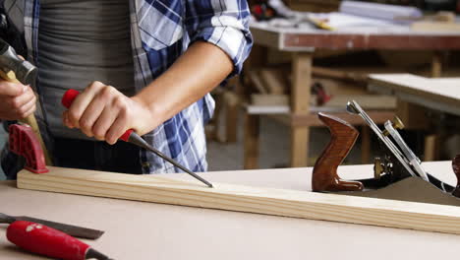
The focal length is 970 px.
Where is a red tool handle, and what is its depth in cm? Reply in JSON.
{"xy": [71, 99], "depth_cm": 137.6}
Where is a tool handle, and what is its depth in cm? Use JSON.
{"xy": [334, 157], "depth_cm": 146.2}
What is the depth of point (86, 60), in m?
1.63
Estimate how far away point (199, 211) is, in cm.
136.8
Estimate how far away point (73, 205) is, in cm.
137.4
